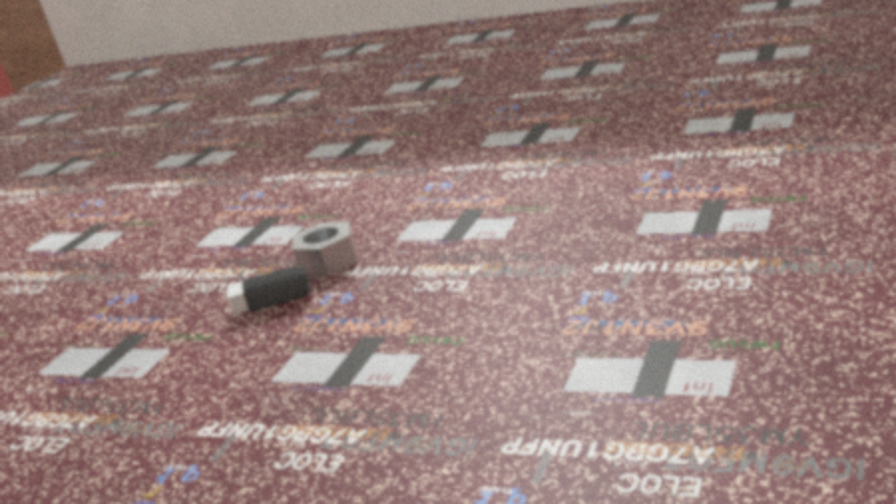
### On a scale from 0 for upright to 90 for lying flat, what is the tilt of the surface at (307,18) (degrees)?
0

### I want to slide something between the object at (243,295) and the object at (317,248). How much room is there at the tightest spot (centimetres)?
1.3

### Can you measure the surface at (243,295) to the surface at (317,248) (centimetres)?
5.8

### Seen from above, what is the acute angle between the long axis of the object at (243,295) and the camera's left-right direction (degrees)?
11

